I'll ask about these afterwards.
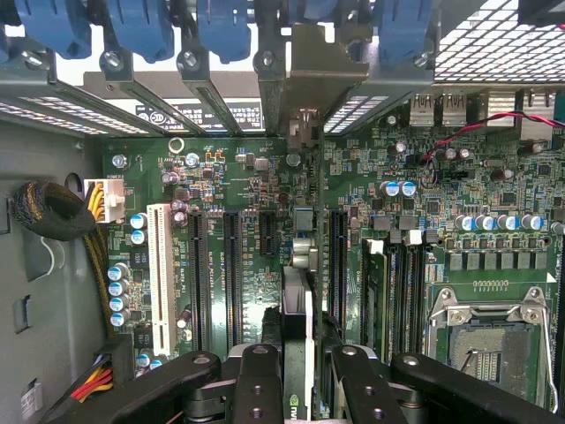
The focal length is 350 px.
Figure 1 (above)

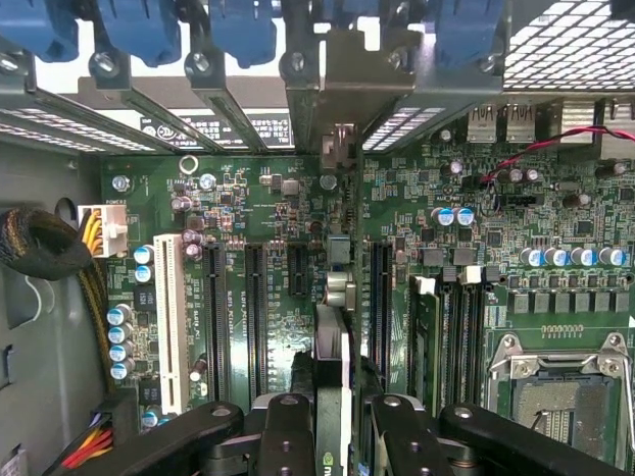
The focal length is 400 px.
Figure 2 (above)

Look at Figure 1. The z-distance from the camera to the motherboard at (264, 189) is 0.20 metres.
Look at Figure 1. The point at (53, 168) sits 0.17 metres from the camera.
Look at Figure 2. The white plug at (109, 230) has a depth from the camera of 0.18 metres.
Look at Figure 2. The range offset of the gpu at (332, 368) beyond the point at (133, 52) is 0.05 metres.
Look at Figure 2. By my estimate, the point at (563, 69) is 0.14 metres from the camera.
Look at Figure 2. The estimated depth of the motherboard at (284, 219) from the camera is 0.20 metres.
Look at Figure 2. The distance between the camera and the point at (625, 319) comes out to 0.21 metres.
